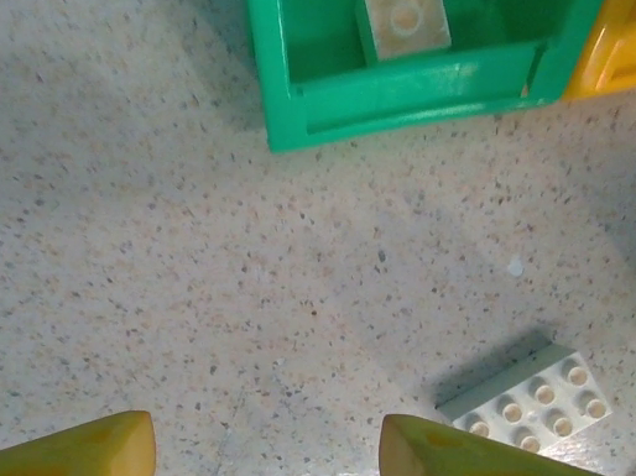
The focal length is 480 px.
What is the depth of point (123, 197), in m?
0.225
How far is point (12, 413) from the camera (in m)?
0.227
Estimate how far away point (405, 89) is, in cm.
18.6
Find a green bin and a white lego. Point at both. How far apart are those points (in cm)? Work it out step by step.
Green bin: at (520, 21), depth ≈ 19.6 cm
White lego: at (547, 398), depth ≈ 20.4 cm
Difference in the image plane ≈ 15.8 cm
Depth difference = 20.4 − 19.6 = 0.8 cm
Straight-line distance = √(difference in the image plane² + depth difference²) = √(15.8² + 0.8²) = 15.8 cm
